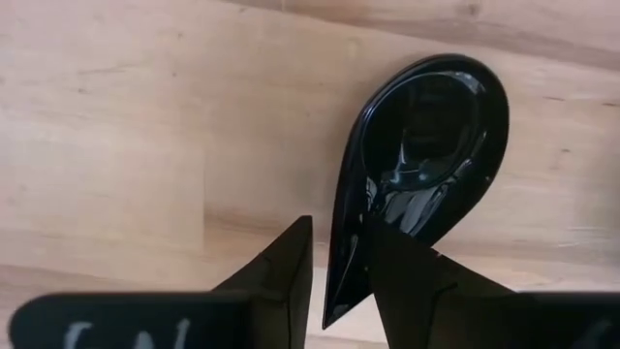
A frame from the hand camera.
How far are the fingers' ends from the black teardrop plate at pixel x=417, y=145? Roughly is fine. 39mm
